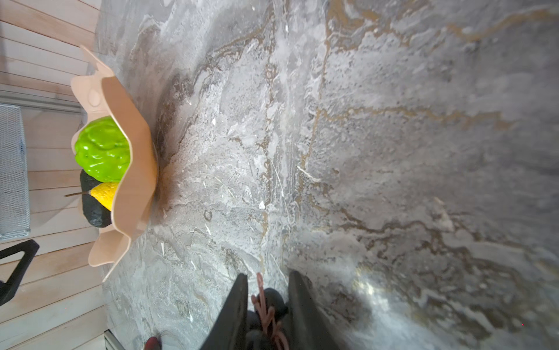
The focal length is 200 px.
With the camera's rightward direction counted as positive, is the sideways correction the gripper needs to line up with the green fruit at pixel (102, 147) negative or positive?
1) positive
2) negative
2)

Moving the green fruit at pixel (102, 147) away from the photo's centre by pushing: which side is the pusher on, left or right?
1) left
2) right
2)

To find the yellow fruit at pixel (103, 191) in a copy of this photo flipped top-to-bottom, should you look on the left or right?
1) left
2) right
1)

